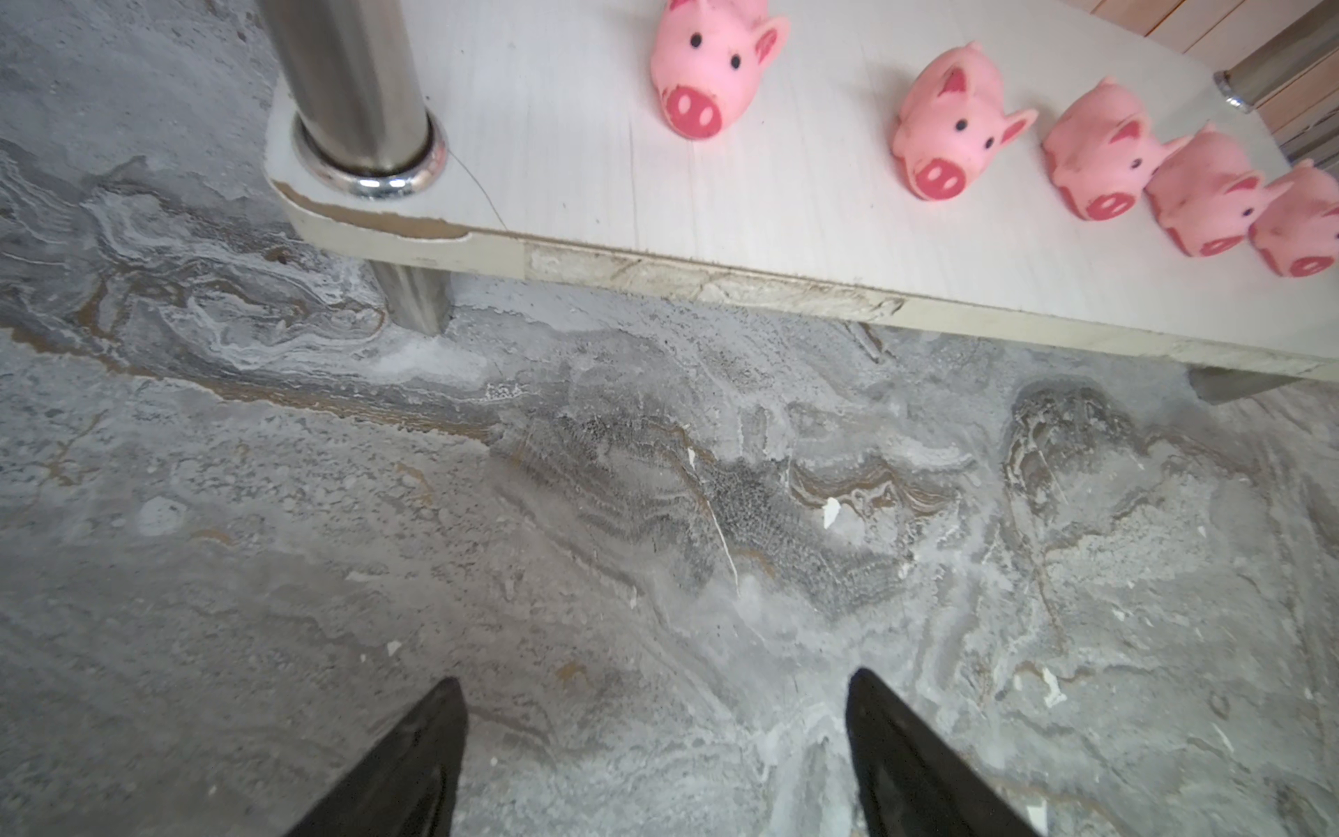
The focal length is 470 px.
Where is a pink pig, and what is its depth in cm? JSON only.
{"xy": [718, 39], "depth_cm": 11.8}
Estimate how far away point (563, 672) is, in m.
0.144
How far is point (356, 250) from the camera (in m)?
0.111
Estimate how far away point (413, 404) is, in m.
0.155
